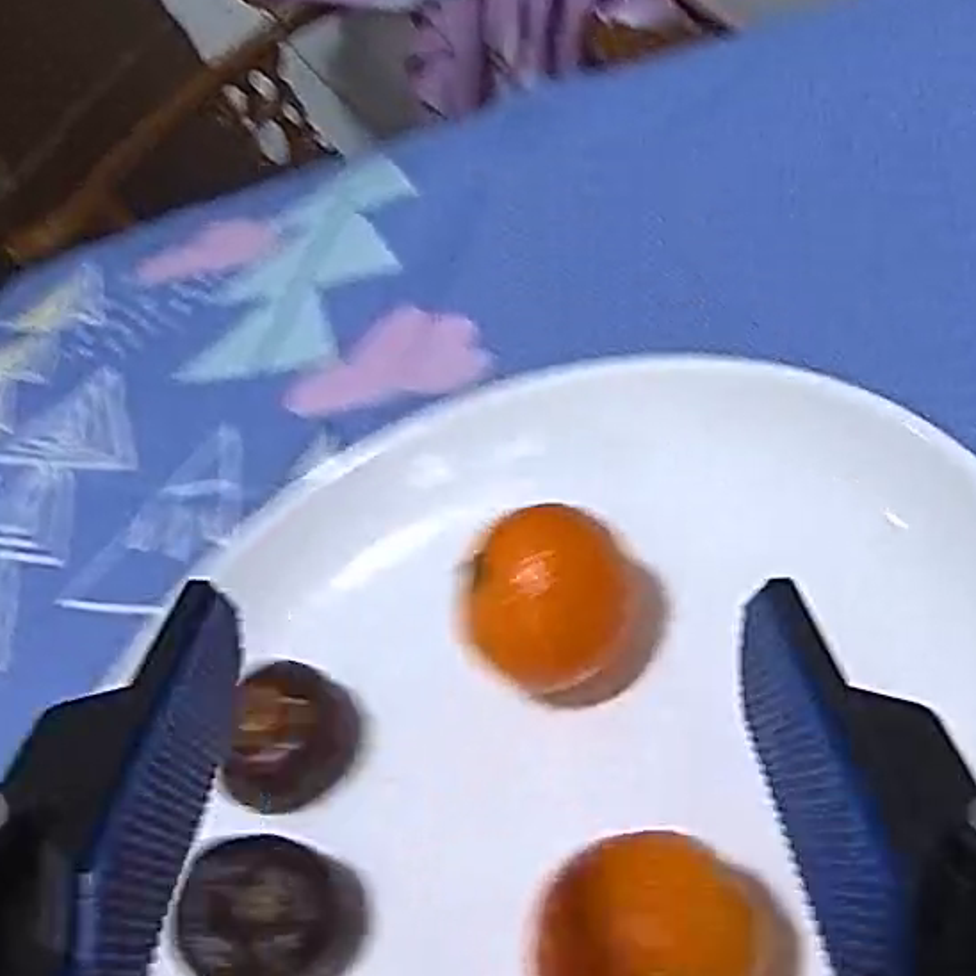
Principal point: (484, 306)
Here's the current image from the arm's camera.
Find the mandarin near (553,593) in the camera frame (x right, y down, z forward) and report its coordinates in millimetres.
(13, 59, 236)

